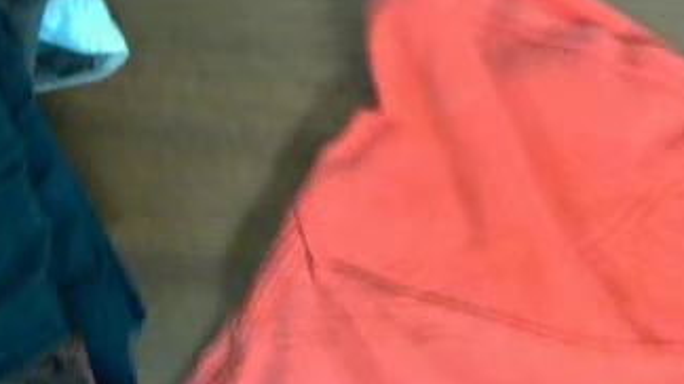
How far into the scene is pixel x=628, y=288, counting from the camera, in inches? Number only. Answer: 10.1
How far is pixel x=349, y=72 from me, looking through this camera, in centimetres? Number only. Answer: 26.9
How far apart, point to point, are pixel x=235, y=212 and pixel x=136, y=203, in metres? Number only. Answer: 0.037
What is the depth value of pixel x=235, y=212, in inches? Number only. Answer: 10.6
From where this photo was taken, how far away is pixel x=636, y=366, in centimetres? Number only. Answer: 25.6
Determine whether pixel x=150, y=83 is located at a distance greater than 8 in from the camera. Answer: Yes
